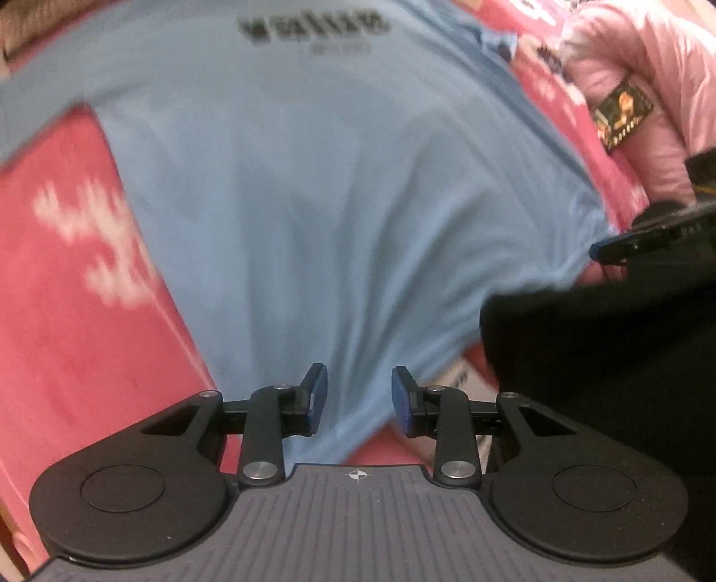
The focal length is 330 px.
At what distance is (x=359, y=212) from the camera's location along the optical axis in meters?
0.223

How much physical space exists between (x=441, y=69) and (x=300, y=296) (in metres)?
0.281

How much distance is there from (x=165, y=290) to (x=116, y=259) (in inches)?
1.60

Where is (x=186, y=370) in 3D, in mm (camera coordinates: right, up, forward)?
(-99, -41, 168)

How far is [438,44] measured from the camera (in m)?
0.306

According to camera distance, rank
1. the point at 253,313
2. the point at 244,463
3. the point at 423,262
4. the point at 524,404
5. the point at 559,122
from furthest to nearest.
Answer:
1. the point at 559,122
2. the point at 423,262
3. the point at 253,313
4. the point at 524,404
5. the point at 244,463

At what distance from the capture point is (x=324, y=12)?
0.865ft

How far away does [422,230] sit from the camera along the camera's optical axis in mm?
236

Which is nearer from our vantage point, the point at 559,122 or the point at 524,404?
the point at 524,404

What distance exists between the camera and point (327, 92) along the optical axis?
0.771ft

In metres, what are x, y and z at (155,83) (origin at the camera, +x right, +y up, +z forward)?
(-0.167, 0.172, 0.191)

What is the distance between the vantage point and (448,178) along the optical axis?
0.837 feet

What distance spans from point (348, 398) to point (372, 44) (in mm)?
323

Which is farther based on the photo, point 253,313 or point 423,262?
point 423,262

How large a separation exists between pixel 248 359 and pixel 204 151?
14.2 centimetres

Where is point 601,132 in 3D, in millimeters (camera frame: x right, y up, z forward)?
(391, 270, 400)

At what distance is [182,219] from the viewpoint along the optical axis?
18.3 cm

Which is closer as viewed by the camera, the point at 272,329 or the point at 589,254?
the point at 272,329

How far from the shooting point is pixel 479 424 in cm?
8.8

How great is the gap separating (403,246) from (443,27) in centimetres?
33.7

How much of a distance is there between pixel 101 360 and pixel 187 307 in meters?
0.065

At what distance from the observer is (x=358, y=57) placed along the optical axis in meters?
0.256

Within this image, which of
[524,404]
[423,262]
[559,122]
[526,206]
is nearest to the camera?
[524,404]
